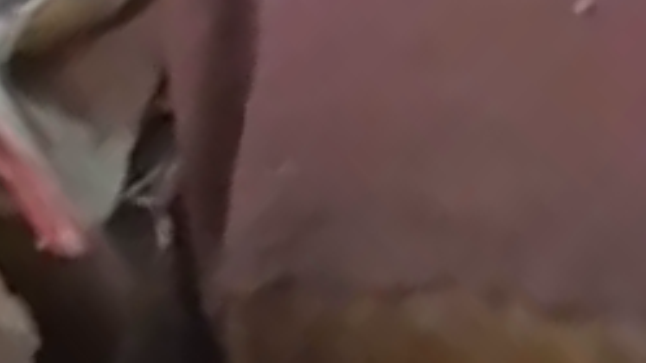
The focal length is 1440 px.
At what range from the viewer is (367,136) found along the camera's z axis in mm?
486

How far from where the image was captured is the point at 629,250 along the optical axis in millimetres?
460

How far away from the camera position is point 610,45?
45.8 centimetres

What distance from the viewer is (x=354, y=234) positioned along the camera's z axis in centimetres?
50.0

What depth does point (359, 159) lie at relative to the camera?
1.600 feet

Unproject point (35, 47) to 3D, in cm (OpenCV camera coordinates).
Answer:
(-11.8, -5.5, 58.4)

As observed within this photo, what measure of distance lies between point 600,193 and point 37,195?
0.733 feet

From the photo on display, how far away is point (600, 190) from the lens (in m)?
0.46

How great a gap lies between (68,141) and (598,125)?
0.693ft

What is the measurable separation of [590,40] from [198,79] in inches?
6.68

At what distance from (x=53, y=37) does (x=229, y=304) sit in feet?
0.45

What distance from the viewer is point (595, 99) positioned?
46.0 cm

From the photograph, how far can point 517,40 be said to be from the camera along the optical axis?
468 mm

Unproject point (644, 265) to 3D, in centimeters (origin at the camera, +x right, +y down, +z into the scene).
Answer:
(10.2, 2.7, 45.9)

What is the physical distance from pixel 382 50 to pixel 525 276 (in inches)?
3.49

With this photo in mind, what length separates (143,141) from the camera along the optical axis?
0.60m

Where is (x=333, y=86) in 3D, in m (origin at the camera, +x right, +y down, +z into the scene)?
(0.003, -0.032, 0.491)
